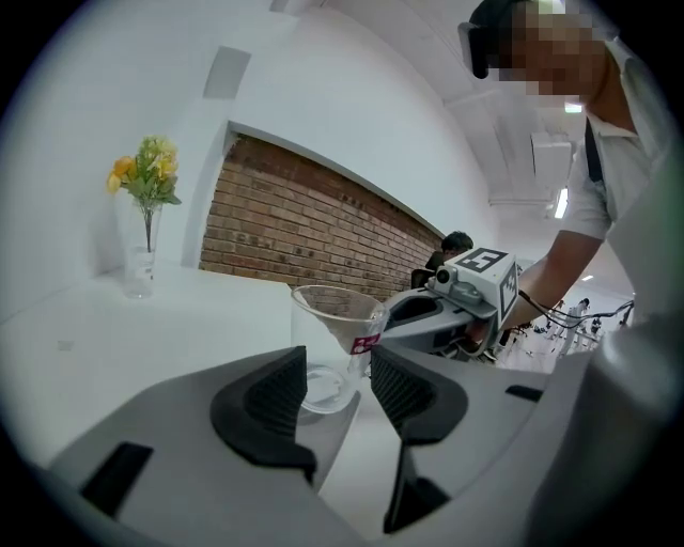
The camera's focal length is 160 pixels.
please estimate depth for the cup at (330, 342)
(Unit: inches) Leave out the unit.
3.8

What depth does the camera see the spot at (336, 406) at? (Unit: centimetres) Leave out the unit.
11.4

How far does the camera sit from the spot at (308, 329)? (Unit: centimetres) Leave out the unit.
9.8

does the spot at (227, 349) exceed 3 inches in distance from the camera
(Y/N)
Y

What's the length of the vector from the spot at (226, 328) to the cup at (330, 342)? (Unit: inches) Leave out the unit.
9.0

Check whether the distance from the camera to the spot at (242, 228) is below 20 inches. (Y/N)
N

